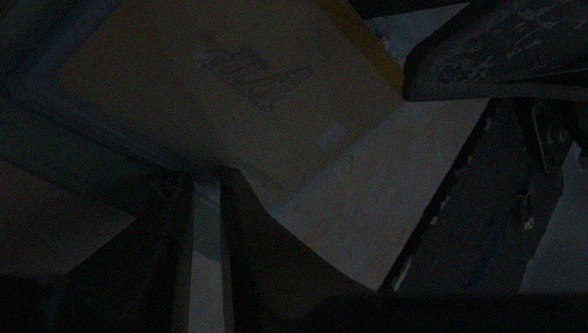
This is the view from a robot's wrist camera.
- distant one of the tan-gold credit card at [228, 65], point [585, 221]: Point [585, 221]
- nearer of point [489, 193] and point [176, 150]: Point [176, 150]
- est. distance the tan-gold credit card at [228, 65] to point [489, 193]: 22 cm
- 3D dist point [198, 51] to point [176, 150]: 3 cm
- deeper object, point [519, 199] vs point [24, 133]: Point [519, 199]
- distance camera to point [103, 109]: 12 cm
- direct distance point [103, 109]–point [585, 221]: 42 cm
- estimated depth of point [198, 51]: 13 cm
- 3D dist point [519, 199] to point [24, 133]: 29 cm
